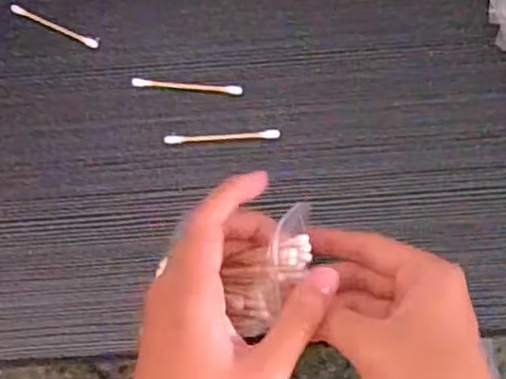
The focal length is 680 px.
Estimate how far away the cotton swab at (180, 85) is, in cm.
42.9
